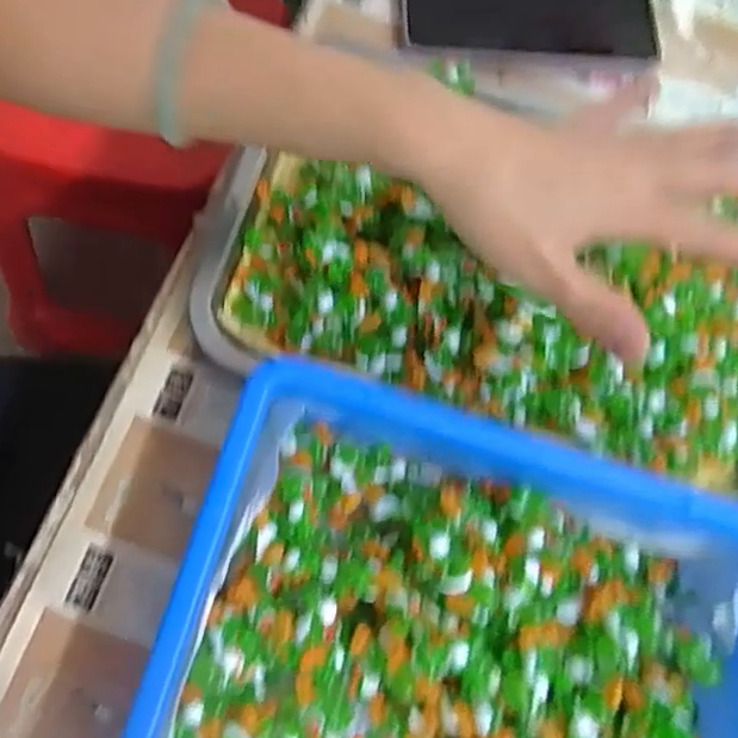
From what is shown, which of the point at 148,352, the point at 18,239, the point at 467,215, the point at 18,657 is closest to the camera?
the point at 467,215

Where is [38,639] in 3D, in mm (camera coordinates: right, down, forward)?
(-148, 121, 313)

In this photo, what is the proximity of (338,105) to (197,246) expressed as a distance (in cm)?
14.4

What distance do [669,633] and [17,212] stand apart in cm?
68.7

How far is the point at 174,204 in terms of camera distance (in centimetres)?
66.2

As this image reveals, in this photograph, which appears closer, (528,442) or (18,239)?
(528,442)

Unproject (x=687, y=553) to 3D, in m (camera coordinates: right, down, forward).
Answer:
(0.146, 0.086, 0.362)

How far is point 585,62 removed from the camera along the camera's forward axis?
457 millimetres

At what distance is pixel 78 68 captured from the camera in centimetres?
28.5

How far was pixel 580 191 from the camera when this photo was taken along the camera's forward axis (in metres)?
0.27

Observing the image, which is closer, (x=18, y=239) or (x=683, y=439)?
(x=683, y=439)

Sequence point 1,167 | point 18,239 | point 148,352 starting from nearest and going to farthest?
point 148,352 → point 1,167 → point 18,239

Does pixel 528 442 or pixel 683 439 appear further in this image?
pixel 683 439

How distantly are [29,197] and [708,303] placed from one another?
0.61 meters

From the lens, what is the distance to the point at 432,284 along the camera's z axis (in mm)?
358

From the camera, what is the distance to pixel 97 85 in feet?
0.95

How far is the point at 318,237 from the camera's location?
1.131 ft

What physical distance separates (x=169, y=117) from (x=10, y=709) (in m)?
0.27

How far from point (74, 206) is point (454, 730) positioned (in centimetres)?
58.4

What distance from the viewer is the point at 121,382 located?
0.35 meters

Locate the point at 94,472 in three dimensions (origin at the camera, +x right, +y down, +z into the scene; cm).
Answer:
(-13.3, 5.0, 33.9)

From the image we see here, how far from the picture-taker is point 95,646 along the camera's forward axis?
0.32 m

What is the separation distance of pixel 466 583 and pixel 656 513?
98 mm
